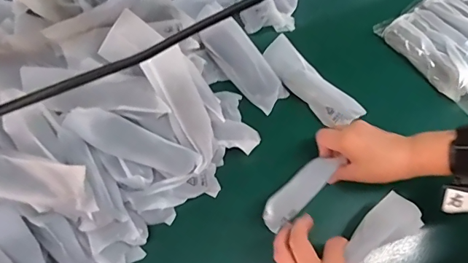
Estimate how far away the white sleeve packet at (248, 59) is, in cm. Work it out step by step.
Edge pixels: (201, 10), (274, 104)
Actual size ≈ 16.1 cm
Size in pixels = √((274 − 201)² + (104 − 10)²) = 119 px
Focal length ≈ 410 px
Distance from the camera = focal length × actual size ÷ size in pixels = 410 × 16.1 ÷ 119 = 55.5 cm
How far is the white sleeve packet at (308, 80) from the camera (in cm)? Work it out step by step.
Edge pixels: (268, 47), (350, 122)
Actual size ≈ 14.9 cm
Size in pixels = √((350 − 268)² + (122 − 47)²) = 111 px
Distance from the camera = focal length × actual size ÷ size in pixels = 410 × 14.9 ÷ 111 = 55.0 cm
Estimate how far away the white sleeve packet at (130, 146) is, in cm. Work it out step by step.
Edge pixels: (69, 112), (191, 171)
Actual size ≈ 16.0 cm
Size in pixels = √((191 − 69)² + (171 − 112)²) = 136 px
Distance from the camera = focal length × actual size ÷ size in pixels = 410 × 16.0 ÷ 136 = 48.2 cm
